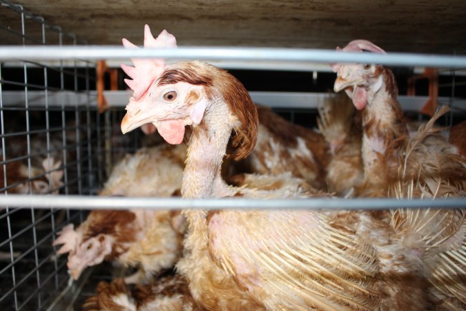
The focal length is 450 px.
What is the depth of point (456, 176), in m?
0.370
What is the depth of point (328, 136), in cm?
57.4
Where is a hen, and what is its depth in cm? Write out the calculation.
Location: (132, 226)
Edges: (76, 278), (184, 147)
Apparent size = sqrt((184 - 76)^2 + (278 - 147)^2) = 170 px
Actual size: about 18.0 cm
Distance from the camera = focal length * actual size / apparent size = 450 * 18.0 / 170 = 47.6 cm
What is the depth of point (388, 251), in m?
0.313
